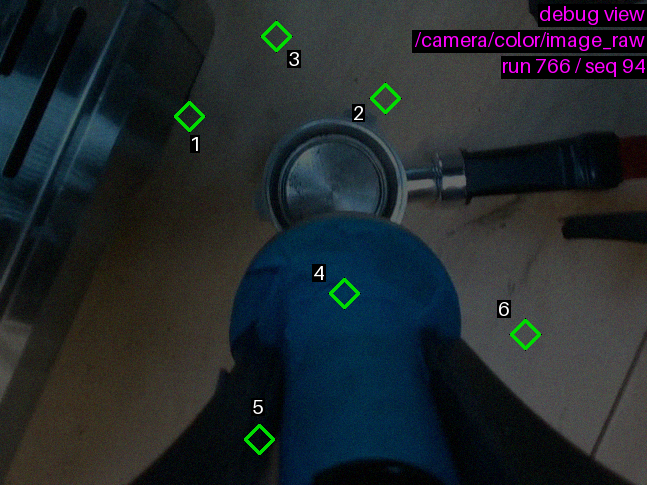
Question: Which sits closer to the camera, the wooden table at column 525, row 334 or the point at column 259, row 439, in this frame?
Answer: The point at column 259, row 439

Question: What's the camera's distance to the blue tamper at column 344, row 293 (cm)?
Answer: 11.4cm

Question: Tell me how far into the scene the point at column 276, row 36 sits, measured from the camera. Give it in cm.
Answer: 28.6cm

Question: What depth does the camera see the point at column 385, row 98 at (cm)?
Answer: 29.3cm

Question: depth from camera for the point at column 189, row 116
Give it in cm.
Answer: 28.2cm

